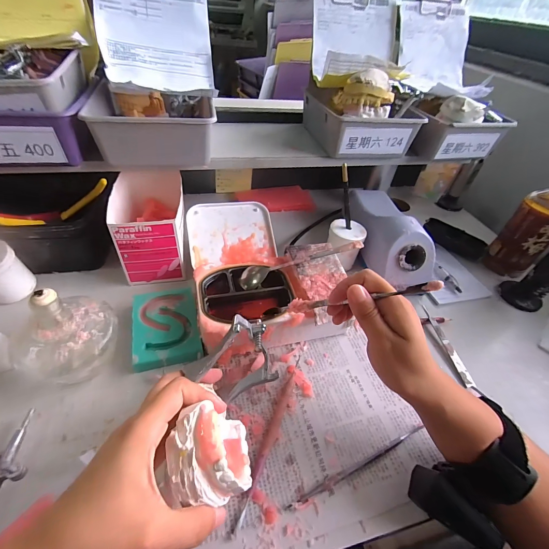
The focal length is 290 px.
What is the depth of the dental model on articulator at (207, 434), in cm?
24.5
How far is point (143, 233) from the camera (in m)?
0.396
